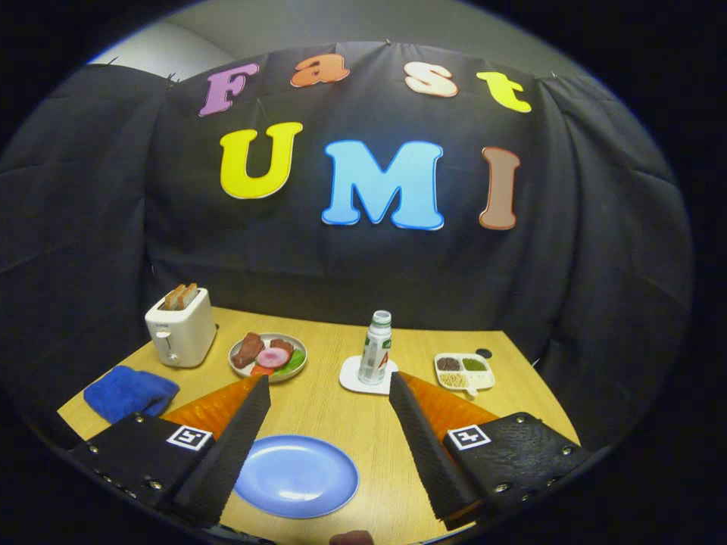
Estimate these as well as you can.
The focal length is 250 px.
**Question:** Check the photo: how much farther is the point at [277, 256] than the desk at [329, 409]? A rough figure will do.
**Answer:** 0.31 m.

**Question:** depth from camera for the bottle at [376, 347]
A rough figure will do.
**Answer:** 0.48 m.

**Question:** How far off is the point at [310, 98] from whoever took this picture? A rough figure will do.
**Answer:** 0.58 m.

**Question:** Distance from the point at [297, 375] to the bottle at [376, 347]? A rough figure will do.
**Answer:** 0.22 m.

**Question:** Camera distance of the point at [453, 170]? A rough figure will do.
**Answer:** 0.62 m.

**Question:** Looking at this photo, what's the depth of the point at [493, 314]? A rough figure will do.
**Answer:** 0.74 m.

